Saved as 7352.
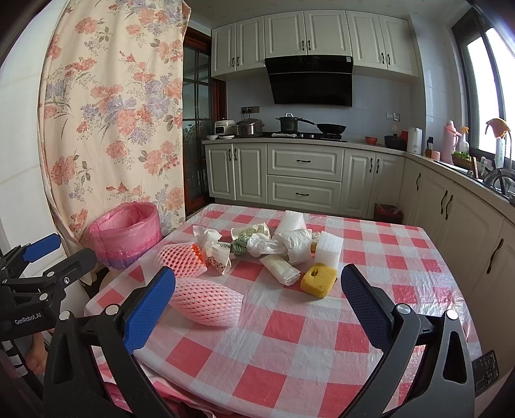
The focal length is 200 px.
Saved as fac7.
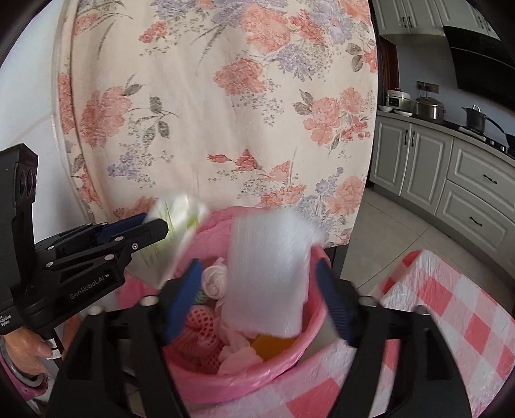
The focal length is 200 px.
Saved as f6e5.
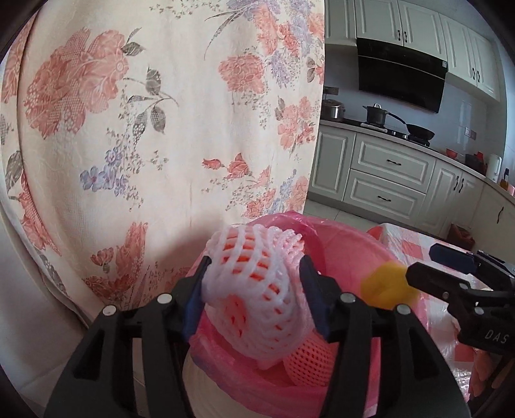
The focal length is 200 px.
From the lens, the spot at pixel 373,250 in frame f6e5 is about 9 in away.
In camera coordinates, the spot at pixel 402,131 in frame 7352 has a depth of 63 in.
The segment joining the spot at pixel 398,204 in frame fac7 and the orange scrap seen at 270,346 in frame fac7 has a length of 71 in.
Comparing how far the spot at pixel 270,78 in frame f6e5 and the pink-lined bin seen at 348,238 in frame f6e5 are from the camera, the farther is the spot at pixel 270,78 in frame f6e5.
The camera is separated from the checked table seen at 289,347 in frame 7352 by 10 in.
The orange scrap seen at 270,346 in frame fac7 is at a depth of 7 in.
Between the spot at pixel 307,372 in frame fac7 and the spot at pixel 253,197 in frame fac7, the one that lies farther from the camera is the spot at pixel 253,197 in frame fac7.
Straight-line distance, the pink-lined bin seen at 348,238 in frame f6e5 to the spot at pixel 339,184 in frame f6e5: 62 in.
